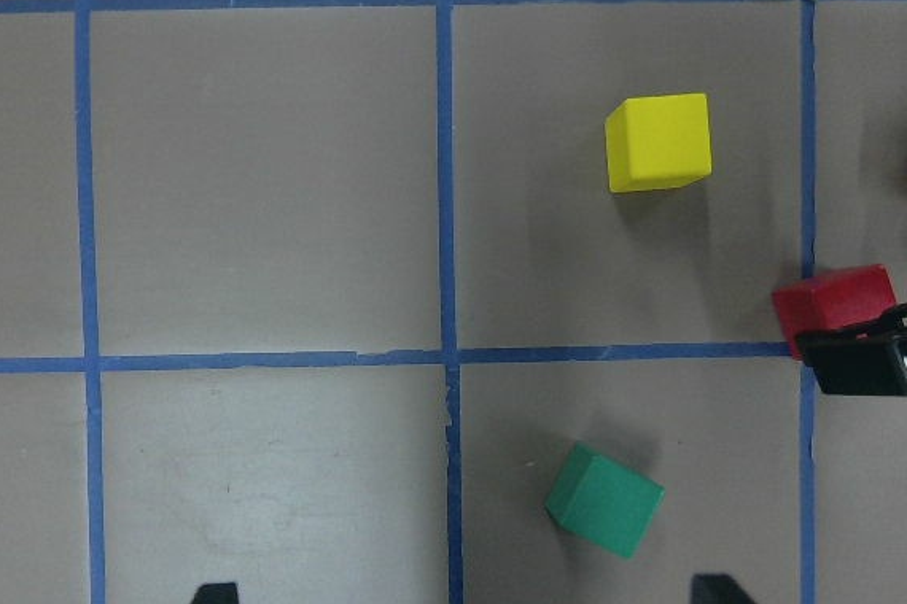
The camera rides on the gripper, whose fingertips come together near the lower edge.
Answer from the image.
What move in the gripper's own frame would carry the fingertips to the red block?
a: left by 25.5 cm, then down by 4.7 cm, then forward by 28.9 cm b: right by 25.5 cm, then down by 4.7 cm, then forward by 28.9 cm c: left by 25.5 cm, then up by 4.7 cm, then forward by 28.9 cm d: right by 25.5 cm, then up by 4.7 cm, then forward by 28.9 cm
d

